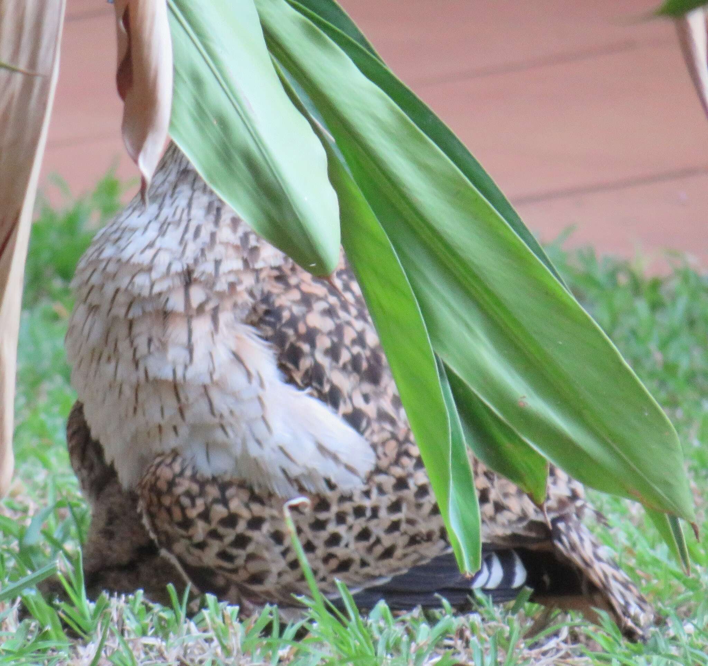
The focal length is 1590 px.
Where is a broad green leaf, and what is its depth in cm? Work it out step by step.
Position in the image: (407, 360)
Endpoints: (283, 77), (478, 570)
Size in the image = sqrt((478 - 283)^2 + (570 - 77)^2) = 530 px
Real size: about 21.0 cm
Depth = focal length * real size / size in the image = 1590 * 21.0 / 530 = 63.0 cm
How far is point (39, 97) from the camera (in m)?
0.57
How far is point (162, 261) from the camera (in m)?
0.78
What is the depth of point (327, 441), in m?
0.79
